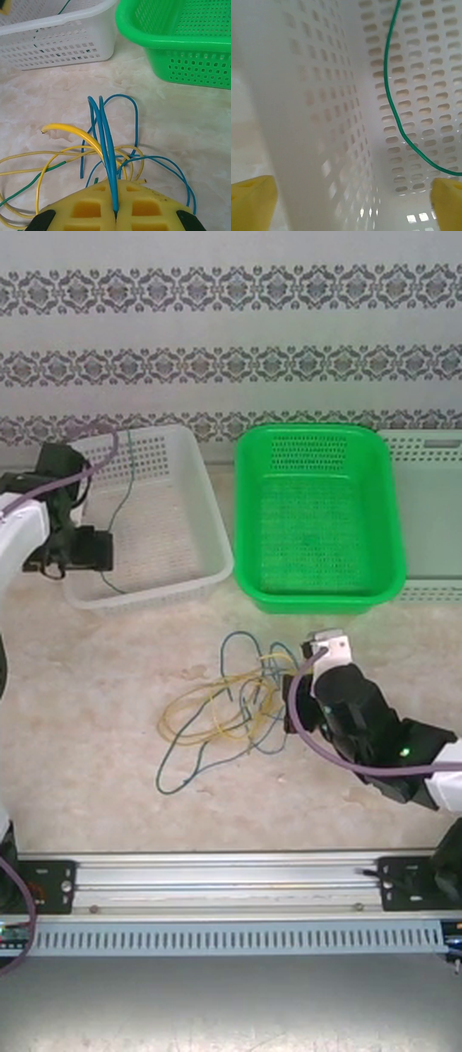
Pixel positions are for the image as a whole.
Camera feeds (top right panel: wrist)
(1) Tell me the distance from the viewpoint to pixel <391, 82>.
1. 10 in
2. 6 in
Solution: 2
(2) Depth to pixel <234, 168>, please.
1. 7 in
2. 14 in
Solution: 1
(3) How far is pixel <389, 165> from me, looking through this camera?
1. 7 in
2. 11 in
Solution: 1
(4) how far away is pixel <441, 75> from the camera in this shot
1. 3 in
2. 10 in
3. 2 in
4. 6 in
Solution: 4
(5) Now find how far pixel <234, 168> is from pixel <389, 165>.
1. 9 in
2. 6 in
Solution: 2
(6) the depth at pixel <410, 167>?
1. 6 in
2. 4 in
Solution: 1
